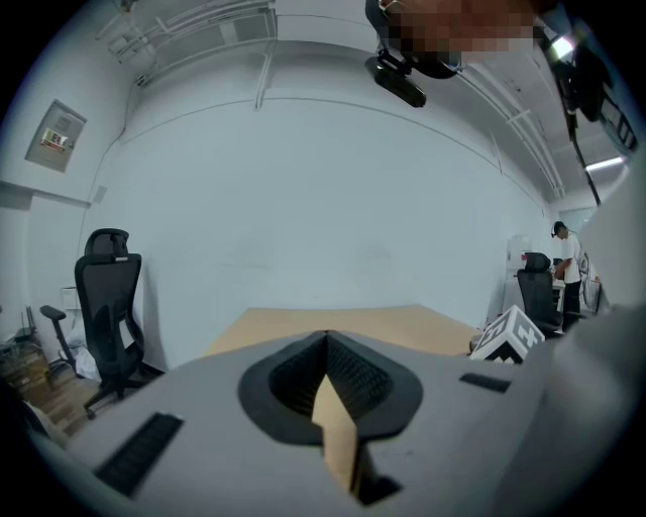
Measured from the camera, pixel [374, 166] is 0.767 meters away.
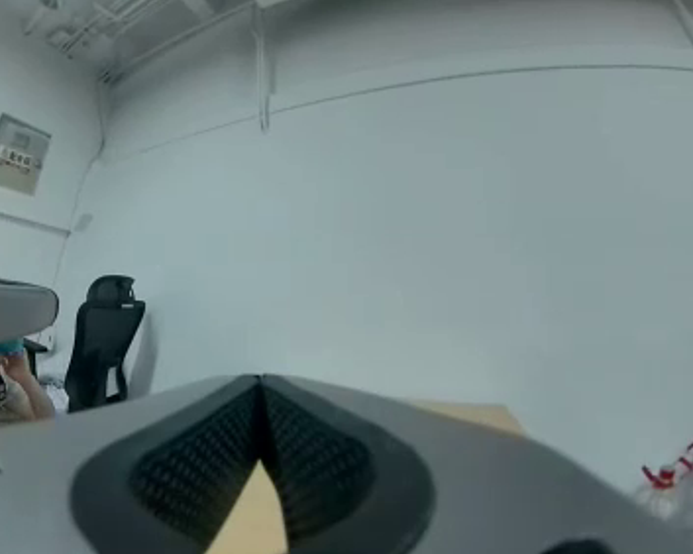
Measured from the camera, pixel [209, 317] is 1.322 meters away.
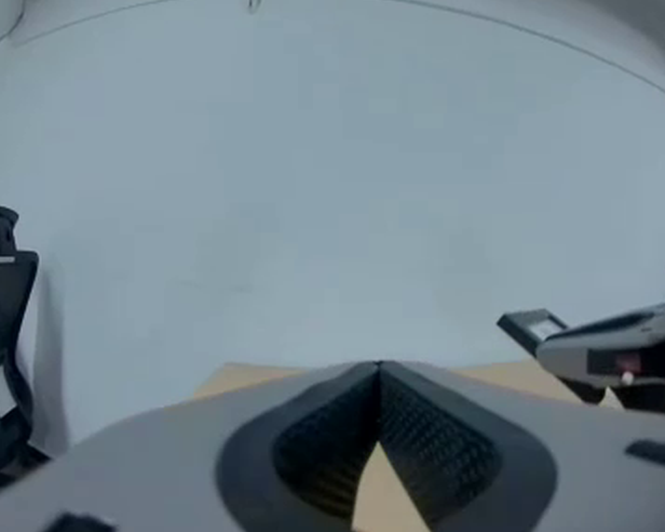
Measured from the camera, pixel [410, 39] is 0.752 meters away.
